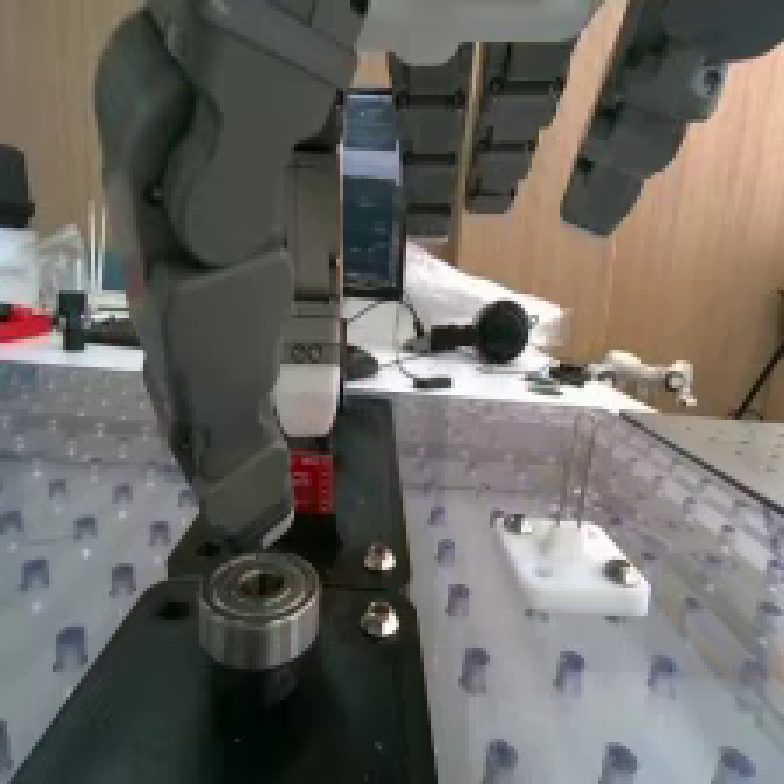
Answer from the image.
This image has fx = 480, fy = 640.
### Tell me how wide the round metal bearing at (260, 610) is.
2cm

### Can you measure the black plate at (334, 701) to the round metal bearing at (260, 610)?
2cm

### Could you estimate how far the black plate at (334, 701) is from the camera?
10cm

